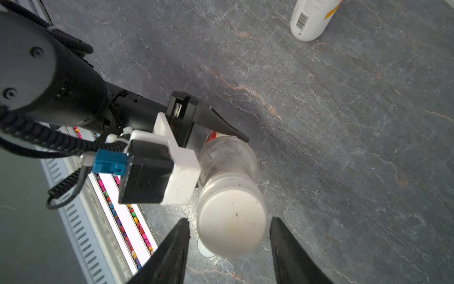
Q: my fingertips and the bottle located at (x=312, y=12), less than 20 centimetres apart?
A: no
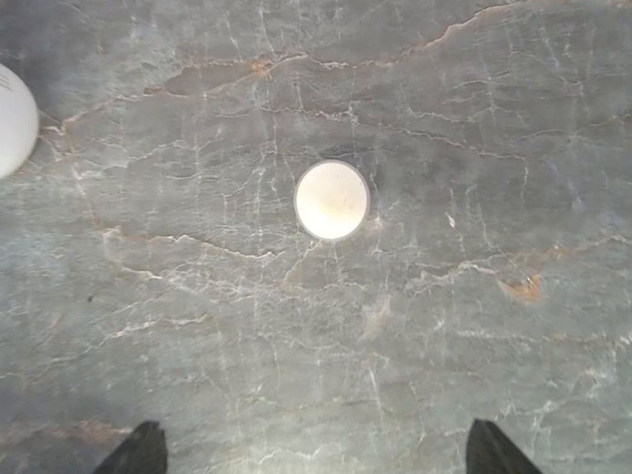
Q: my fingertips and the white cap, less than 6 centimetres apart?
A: no
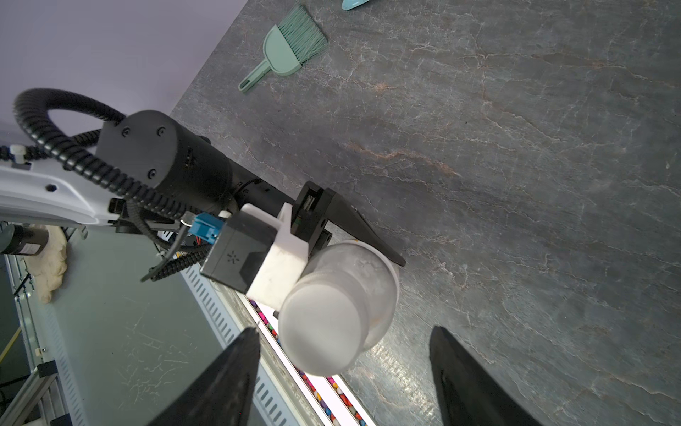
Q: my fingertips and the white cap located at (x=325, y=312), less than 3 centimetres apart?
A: yes
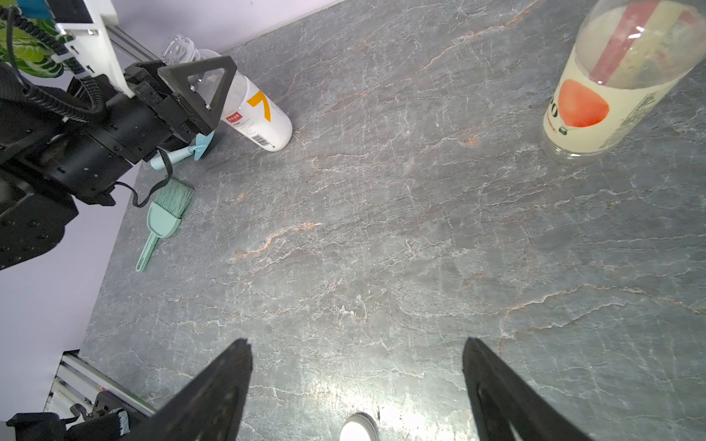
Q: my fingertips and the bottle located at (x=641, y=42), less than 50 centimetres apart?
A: yes
